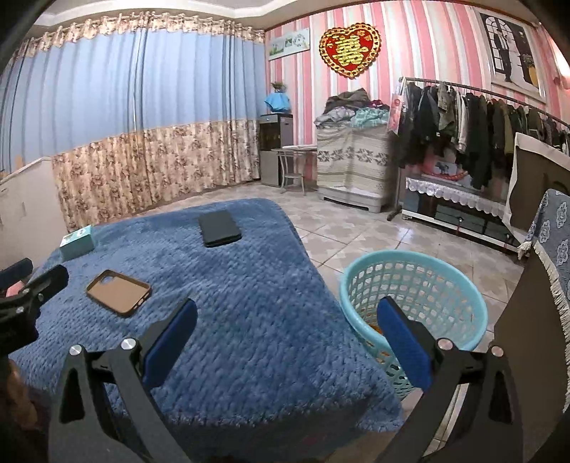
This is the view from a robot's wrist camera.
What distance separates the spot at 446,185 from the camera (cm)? About 156.8cm.
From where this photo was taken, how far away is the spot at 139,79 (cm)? About 159.6cm.
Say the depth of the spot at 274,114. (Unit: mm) About 2643mm.
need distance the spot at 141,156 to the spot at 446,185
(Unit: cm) About 316.0cm.
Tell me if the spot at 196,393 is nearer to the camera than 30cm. Yep.
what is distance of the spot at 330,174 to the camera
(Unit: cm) About 220.5cm.
